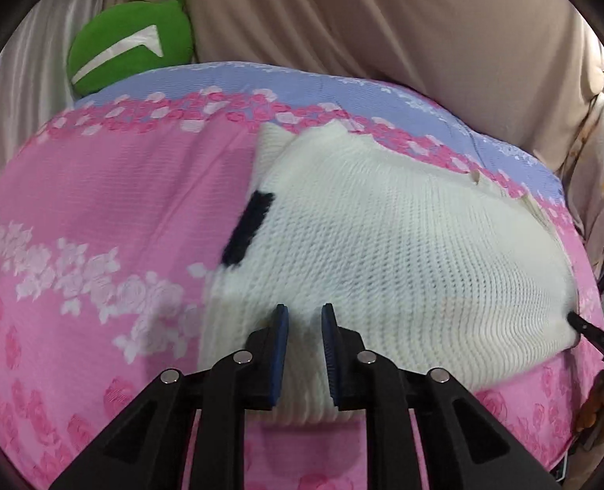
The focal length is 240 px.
**Say how far the spot at pixel (385, 382) is from the spot at pixel (325, 296).
[a] 3.5 cm
[b] 1.9 cm
[c] 6.8 cm**
c

**Could you estimate how far the spot at pixel (325, 296) is from the camera?
[a] 24.8 cm
[b] 12.8 cm**
b

**Depth estimate for the spot at pixel (431, 94), please.
[a] 48.2 cm
[b] 23.9 cm
[c] 11.8 cm
[d] 97.2 cm**
a

**Judge whether the spot at pixel (274, 257) lies more than 5 cm away from the camera.
[a] No
[b] Yes**
b

**How much more distant from the viewpoint is the spot at pixel (478, 181) than the spot at pixel (329, 249)?
[a] 13.8 cm
[b] 27.7 cm
[c] 55.5 cm**
a

**Find the distance between the spot at pixel (478, 181) and the spot at pixel (431, 94).
[a] 24.4 cm
[b] 37.4 cm**
b

